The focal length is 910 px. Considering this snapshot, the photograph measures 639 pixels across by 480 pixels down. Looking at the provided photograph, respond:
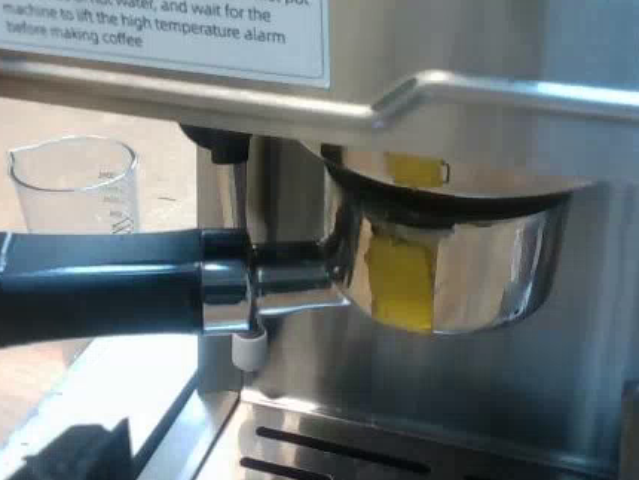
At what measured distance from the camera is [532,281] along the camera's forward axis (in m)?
0.208

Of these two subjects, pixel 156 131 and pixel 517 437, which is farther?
pixel 156 131

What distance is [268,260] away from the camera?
223mm

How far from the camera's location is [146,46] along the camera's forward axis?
0.166 m

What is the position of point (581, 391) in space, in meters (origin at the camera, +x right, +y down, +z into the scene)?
(0.091, 0.053, 0.311)

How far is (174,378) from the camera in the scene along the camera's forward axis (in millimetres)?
375

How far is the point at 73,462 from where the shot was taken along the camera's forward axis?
0.093 meters

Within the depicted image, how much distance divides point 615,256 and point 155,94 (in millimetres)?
170

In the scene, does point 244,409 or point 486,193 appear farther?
point 244,409

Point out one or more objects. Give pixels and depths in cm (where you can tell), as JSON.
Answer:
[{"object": "measuring glass", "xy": [73, 186]}, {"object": "espresso machine", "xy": [543, 113], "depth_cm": 15.1}, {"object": "metal holder", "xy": [445, 262], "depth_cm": 19.8}, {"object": "slotted drip tray", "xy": [572, 477], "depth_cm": 32.0}]

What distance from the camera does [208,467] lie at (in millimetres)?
326

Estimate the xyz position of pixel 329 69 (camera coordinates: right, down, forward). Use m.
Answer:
(0.002, -0.030, 0.158)

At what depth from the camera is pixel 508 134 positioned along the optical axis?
15.5cm

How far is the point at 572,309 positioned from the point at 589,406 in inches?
1.60

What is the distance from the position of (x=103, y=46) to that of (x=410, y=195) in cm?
6.7

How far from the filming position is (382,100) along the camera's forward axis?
158mm

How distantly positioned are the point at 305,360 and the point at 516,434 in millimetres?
83

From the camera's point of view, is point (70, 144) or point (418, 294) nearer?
point (418, 294)
